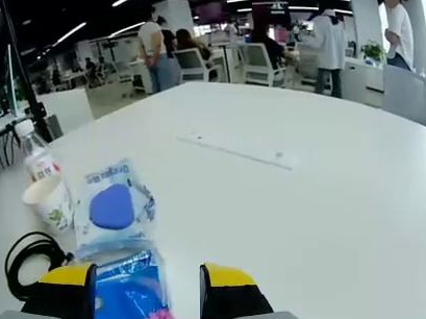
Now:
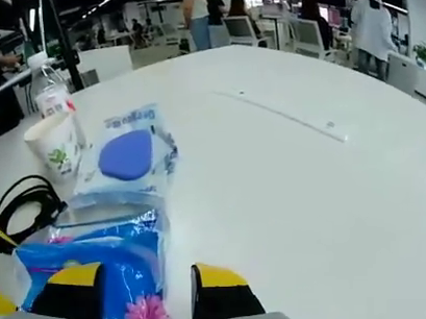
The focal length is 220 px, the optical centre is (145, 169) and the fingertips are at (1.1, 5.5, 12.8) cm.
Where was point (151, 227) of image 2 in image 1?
[147, 263]
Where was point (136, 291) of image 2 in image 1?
[148, 309]
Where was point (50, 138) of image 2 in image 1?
[48, 201]
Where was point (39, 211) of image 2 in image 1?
[48, 263]
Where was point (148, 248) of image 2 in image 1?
[150, 278]
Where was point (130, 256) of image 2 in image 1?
[137, 286]
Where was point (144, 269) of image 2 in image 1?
[149, 293]
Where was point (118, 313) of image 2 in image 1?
out of view
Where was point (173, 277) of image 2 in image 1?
[173, 296]
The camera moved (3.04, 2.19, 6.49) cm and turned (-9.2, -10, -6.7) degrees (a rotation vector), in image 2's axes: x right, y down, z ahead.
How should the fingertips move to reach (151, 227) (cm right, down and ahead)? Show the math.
Same point in image 1: (147, 263)
Lens distortion: small
Corrected for the turn = (147, 263) rotated by (9.2, 10, 6.7) degrees = (176, 226)
Shift in x = 176 - 151 = 25 px
Pixels from centre = 176 - 145 = 31 px
Depth = (focal length * move right - pixels from centre * move ahead) / shift = (220 * 3.04 - 31 * 6.49) / 25 = (668.8 - 201.19) / 25 = 467.61 / 25 = 18.7 cm
Right of the camera: about 0.6 cm
Down from the camera: about 5.1 cm
From the fingertips = (right, down, depth) - fingertips = (0.6, 5.1, 18.7) - (1.1, 5.5, 12.8) = (-0.5, -0.4, 5.9) cm
Between the fingers? no
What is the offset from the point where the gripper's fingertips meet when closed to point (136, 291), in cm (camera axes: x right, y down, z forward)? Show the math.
Same point in image 1: (148, 309)
Lens distortion: too large to triangulate
Depth: about 14.6 cm
Right of the camera: about -0.6 cm
Down from the camera: about 9.1 cm
From the fingertips = (right, down, depth) - fingertips = (-0.6, 9.1, 14.6) - (1.1, 5.5, 12.8) = (-1.7, 3.6, 1.8) cm
Between the fingers? no
